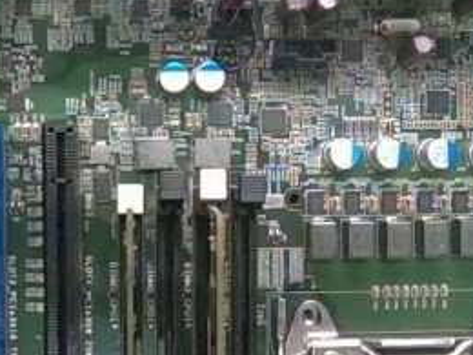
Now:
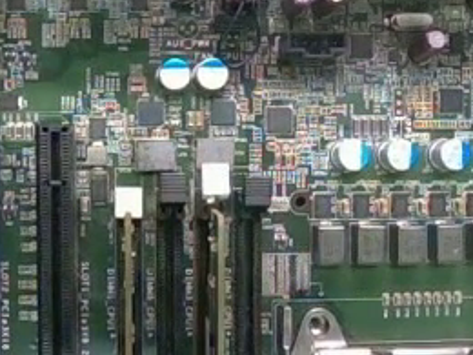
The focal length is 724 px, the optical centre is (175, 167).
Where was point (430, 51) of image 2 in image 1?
[417, 55]
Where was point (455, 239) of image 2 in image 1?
[441, 234]
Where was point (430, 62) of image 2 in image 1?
[418, 66]
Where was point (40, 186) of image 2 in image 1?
[46, 184]
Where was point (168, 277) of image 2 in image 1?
[167, 270]
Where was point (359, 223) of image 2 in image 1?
[350, 219]
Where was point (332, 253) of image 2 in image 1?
[323, 248]
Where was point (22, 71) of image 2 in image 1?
[29, 74]
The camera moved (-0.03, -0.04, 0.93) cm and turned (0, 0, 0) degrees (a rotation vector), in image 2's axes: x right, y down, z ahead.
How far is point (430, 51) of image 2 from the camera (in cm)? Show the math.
Match in image 1: (417, 55)
Lens distortion: small
Without the rotation = (417, 55) rotated by (0, 0, 0) degrees = (417, 55)
Parallax in x = 417 - 430 = -13 px
Pixels from centre = 417 - 175 = 242 px
Depth = (focal length × move right - pixels from centre × move ahead) / parallax = (724 × (-0.03) - 242 × 0.93) / (-13) = (-21.72 - 225.06) / (-13) = -246.78 / (-13) = 19.0 cm
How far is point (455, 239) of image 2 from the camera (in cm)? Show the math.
Match in image 1: (441, 234)
Lens distortion: small
Without the rotation = (441, 234) rotated by (0, 0, 0) degrees = (441, 234)
Parallax in x = 441 - 455 = -14 px
Pixels from centre = 441 - 175 = 266 px
Depth = (focal length × move right - pixels from centre × move ahead) / parallax = (724 × (-0.03) - 266 × 0.93) / (-14) = (-21.72 - 247.38) / (-14) = -269.1 / (-14) = 19.2 cm
